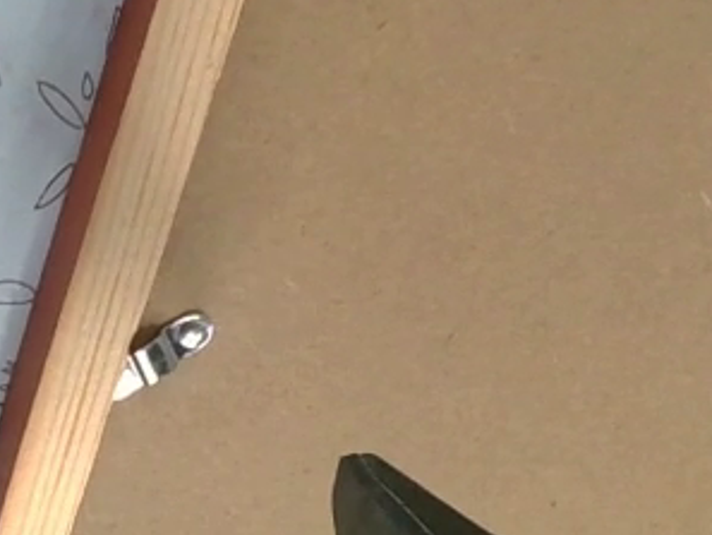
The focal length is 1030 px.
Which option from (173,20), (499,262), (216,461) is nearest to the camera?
(173,20)

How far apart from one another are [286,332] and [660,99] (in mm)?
93

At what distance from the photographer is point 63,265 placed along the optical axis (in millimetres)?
173

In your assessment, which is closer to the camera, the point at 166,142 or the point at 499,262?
the point at 166,142

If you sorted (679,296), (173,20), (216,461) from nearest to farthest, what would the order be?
(173,20)
(216,461)
(679,296)

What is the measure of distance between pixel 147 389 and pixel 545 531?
110 millimetres

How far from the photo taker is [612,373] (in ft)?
0.818

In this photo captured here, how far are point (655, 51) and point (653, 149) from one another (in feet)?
0.068

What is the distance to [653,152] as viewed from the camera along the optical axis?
236mm

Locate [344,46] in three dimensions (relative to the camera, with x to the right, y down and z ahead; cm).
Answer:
(-0.3, -4.0, 19.5)

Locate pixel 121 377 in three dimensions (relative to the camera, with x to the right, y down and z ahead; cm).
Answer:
(-4.1, 1.9, 17.7)

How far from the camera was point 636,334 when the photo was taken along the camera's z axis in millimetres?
249

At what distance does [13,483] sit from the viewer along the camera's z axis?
0.173m

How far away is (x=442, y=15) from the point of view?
0.203m

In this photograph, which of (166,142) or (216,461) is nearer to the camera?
(166,142)

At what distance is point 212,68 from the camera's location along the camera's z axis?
0.170m

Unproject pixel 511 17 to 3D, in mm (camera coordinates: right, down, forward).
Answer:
(28, -47, 210)

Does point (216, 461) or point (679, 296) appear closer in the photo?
point (216, 461)

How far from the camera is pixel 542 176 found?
225mm

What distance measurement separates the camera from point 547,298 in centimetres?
23.5

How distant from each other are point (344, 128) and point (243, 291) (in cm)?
3.6

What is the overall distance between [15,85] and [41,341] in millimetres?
44
